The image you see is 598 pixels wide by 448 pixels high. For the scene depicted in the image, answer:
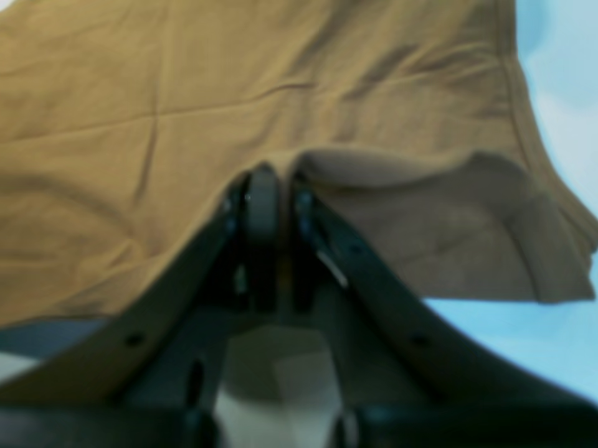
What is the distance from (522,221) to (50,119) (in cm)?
36.4

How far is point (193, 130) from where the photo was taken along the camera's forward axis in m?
0.243

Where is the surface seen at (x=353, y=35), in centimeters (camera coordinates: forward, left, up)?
(22.8, -3.6, 12.5)

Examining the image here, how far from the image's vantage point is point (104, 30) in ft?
1.008

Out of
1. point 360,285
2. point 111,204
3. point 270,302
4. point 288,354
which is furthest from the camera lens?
point 111,204

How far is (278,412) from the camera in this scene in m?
0.173

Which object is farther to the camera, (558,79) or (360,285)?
(558,79)

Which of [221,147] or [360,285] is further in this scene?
[221,147]

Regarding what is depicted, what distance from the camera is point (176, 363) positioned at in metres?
0.060

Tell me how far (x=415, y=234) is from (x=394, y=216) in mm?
15

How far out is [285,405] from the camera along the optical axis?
0.567ft

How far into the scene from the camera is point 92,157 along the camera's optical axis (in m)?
0.267

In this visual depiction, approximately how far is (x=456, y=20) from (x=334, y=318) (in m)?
0.210

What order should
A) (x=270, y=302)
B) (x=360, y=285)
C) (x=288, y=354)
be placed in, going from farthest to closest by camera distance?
(x=288, y=354), (x=270, y=302), (x=360, y=285)

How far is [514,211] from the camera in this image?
15.9cm

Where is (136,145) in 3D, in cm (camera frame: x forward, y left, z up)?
(25.6, 12.6, 6.1)

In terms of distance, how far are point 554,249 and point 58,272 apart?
1.003 ft

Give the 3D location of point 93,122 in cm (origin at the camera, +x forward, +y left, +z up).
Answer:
(27.7, 17.3, 8.6)

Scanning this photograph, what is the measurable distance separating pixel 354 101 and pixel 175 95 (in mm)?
138

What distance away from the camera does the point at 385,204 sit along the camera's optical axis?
0.513ft

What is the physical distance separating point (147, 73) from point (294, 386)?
0.260 m

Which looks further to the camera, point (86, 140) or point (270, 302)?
point (86, 140)

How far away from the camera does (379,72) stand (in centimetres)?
21.5
